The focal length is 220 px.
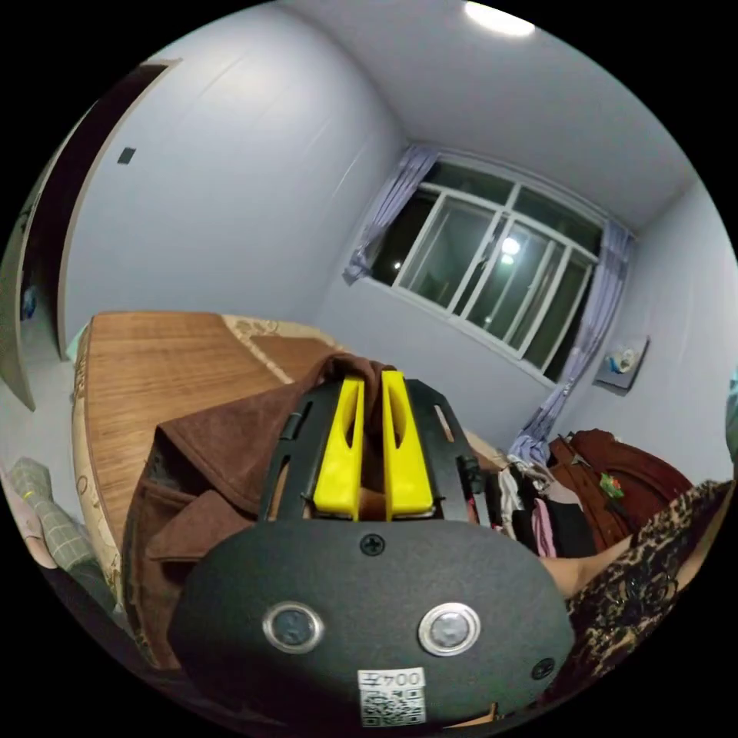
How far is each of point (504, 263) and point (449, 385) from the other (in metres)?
1.659

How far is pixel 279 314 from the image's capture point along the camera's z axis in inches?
97.51

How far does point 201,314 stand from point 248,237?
39.46 inches

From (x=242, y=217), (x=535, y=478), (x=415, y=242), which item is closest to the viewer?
(x=535, y=478)

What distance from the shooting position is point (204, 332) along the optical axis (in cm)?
98.0

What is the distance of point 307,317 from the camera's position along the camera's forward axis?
2.912m

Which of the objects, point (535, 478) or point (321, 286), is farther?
point (321, 286)

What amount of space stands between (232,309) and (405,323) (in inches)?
78.08

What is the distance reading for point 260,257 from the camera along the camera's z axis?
181.8 centimetres

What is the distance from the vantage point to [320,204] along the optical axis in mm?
1913

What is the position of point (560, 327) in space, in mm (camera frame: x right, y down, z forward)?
(2184, -555, 1917)

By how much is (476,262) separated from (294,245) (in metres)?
2.137

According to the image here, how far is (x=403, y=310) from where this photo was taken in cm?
259.7

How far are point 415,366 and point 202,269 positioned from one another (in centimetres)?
247.3

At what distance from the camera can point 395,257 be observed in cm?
265.5

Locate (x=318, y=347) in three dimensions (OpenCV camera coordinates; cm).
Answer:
(-42.2, -21.0, 165.1)

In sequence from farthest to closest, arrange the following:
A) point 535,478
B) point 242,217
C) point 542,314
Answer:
point 542,314, point 242,217, point 535,478

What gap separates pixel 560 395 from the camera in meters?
1.784

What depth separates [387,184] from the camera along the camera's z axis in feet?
7.579

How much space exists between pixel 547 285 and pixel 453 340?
138.8 cm

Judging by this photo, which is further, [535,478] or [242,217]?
[242,217]

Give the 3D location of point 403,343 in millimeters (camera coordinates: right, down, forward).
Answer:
(377, -388, 2634)

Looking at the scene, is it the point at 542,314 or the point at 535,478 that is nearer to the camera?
the point at 535,478
